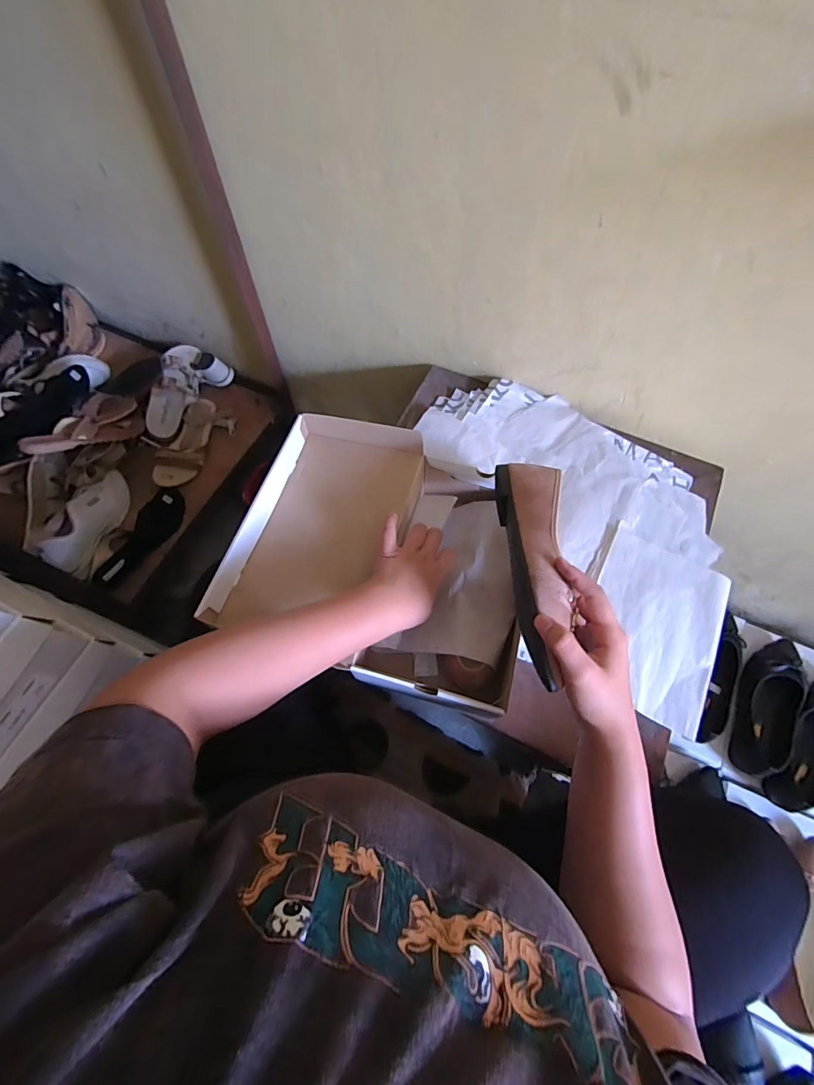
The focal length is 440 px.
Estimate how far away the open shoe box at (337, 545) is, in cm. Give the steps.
Edges: (203, 593), (510, 702)
Real span across the view ~ 40.2 cm
Span in pixels = sqrt((510 - 203)**2 + (702 - 593)**2) = 326 px
Depth = focal length * real span / span in pixels = 440 * 40.2 / 326 = 54.3 cm
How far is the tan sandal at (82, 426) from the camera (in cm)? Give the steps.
Edges: (18, 443), (143, 421)
Real span across the view ~ 25.3 cm
Span in pixels = sqrt((143 - 18)**2 + (443 - 421)**2) = 127 px
Depth = focal length * real span / span in pixels = 440 * 25.3 / 127 = 87.7 cm
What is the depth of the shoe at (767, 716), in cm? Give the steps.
Edges: (783, 638), (747, 775)
Real span across the view ~ 24.5 cm
Span in pixels = sqrt((783 - 747)**2 + (775 - 638)**2) = 142 px
Depth = focal length * real span / span in pixels = 440 * 24.5 / 142 = 75.9 cm
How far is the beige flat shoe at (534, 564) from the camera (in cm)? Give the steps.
Edges: (528, 464), (549, 692)
Real span across the view ~ 21.7 cm
Span in pixels = sqrt((549 - 528)**2 + (692 - 464)**2) = 229 px
Depth = focal length * real span / span in pixels = 440 * 21.7 / 229 = 41.7 cm
